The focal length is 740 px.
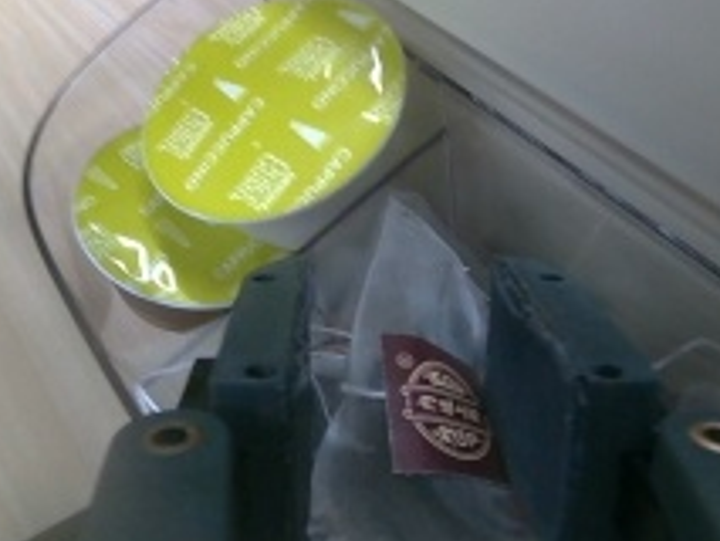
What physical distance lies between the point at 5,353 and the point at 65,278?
0.112ft

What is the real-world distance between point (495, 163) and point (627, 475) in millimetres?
74

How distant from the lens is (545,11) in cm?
10.5

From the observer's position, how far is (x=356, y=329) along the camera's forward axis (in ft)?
0.348

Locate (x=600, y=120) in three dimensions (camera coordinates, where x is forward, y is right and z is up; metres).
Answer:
(0.106, 0.034, 0.021)

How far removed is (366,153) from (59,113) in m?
0.250

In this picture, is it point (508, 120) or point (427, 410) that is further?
point (508, 120)

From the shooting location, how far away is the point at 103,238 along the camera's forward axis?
0.499 ft

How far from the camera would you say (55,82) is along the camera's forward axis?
0.343 metres

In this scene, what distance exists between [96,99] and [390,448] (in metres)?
0.285

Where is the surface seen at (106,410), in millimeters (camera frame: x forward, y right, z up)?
(237, -83, -46)

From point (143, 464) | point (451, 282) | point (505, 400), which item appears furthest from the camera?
point (451, 282)

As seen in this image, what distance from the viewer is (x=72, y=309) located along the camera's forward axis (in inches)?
10.33

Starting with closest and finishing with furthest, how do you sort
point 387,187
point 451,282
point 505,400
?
point 505,400 < point 451,282 < point 387,187

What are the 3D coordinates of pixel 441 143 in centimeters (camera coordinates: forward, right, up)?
(14.3, 1.6, 2.5)

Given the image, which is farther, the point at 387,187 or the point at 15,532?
the point at 15,532

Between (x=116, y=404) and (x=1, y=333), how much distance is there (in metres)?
0.059

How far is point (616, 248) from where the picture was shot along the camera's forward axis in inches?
4.71

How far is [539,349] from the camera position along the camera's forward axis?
0.083 metres

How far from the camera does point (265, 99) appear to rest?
0.137 m

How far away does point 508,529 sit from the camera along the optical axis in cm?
9.0

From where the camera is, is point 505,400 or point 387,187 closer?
point 505,400

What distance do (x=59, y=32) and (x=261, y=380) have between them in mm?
349
